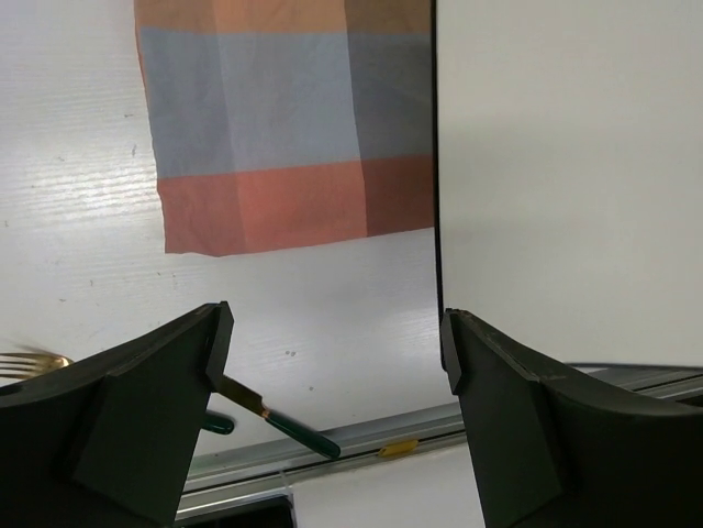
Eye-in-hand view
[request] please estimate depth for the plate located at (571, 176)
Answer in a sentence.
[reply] I'd say 211 mm.
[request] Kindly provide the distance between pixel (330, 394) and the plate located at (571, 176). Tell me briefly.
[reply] roughly 287 mm
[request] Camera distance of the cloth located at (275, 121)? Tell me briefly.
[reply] 341 mm or so.
